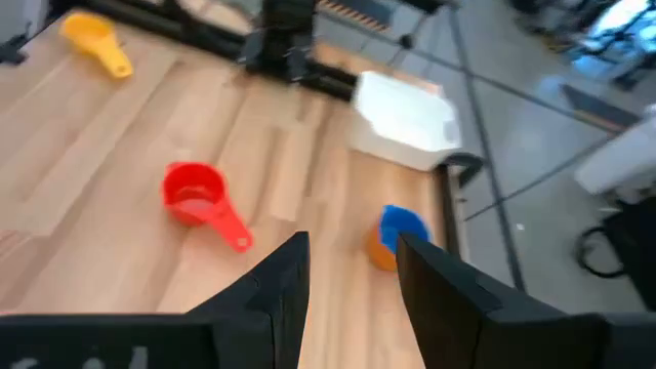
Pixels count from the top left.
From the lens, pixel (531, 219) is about 202 centimeters away.
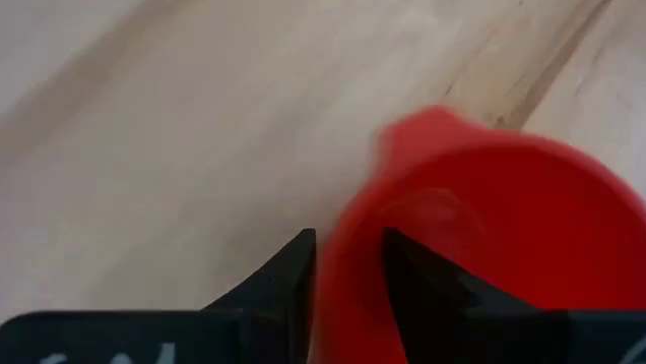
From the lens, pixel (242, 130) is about 11 centimeters away.
